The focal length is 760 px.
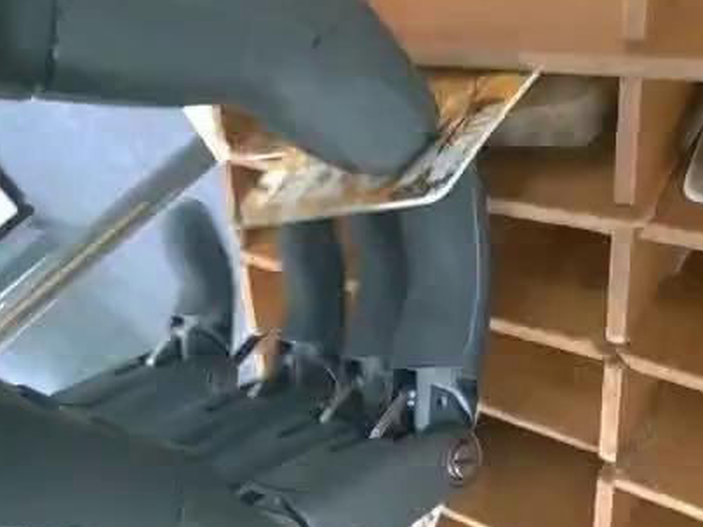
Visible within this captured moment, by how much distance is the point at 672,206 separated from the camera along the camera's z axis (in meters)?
0.121

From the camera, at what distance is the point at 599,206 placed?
124 millimetres

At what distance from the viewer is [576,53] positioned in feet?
0.376

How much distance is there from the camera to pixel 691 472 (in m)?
0.134

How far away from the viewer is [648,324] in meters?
0.133

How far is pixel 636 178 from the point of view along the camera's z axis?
118mm
